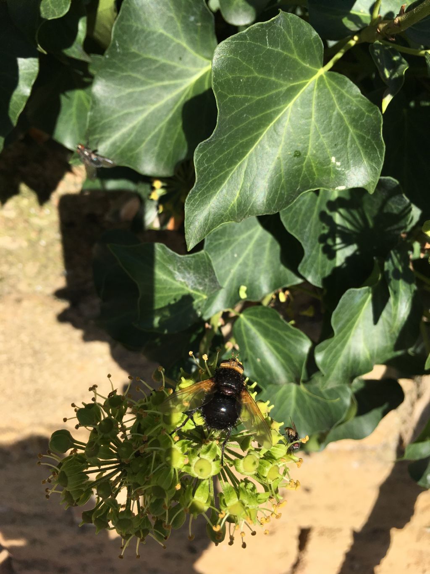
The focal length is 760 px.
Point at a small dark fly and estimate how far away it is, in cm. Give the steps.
Pixel: (223, 404)
Edges: (180, 389), (269, 427)
Span in pixels = √((269 - 180)² + (427 - 389)²) = 97 px
Physical span ≈ 2.1 cm
Depth = focal length · physical span / span in pixels = 760 · 2.1 / 97 = 16.5 cm
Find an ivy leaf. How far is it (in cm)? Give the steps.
Pixel: (279, 128)
Edges: (190, 247), (321, 42)
Span in pixels = √((321 - 190)² + (247 - 42)²) = 243 px
Physical span ≈ 5.5 cm
Depth = focal length · physical span / span in pixels = 760 · 5.5 / 243 = 17.2 cm
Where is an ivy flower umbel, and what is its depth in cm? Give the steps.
Pixel: (166, 470)
Edges: (40, 456), (297, 486)
Span in pixels = √((297 - 40)² + (486 - 456)²) = 259 px
Physical span ≈ 5.5 cm
Depth = focal length · physical span / span in pixels = 760 · 5.5 / 259 = 16.1 cm
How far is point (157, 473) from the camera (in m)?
0.157
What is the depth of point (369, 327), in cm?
20.5
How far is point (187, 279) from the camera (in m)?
0.203
